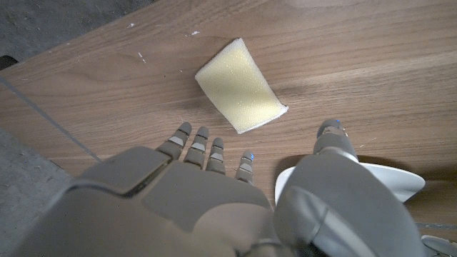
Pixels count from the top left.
Question: Before I do anything, I need to know how wide the pale yellow sponge at (230,79) is. Use centimetres. Roughly is fine. Use a full sentence.
Answer: Width-wise, the pale yellow sponge at (230,79) comes in at 7 centimeters.

Question: Need to know how long the pale yellow sponge at (230,79) is before moving on. Use centimetres. Roughly is fine. Use a full sentence.
Answer: Judging from the image, the pale yellow sponge at (230,79) is about 10 centimeters long.

Question: how far away is the pale yellow sponge at (230,79) from the camera in this shot
Use centimetres. Roughly is fine. Use a full sentence.
Answer: From the viewpoint of this photo, the pale yellow sponge at (230,79) is 20 centimeters away.

